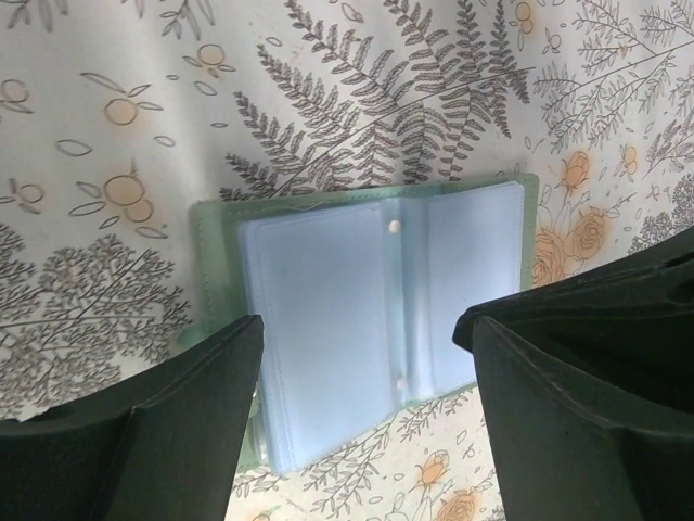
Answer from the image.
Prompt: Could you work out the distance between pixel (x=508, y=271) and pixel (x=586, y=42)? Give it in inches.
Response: 4.8 in.

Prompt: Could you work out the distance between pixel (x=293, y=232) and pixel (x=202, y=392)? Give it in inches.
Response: 3.1 in.

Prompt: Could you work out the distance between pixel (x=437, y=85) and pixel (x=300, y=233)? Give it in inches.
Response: 3.4 in.

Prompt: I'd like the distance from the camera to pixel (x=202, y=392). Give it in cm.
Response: 10.0 cm.

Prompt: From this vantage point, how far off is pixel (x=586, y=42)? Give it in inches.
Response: 8.8 in.

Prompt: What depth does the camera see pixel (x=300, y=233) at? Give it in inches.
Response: 6.7 in.

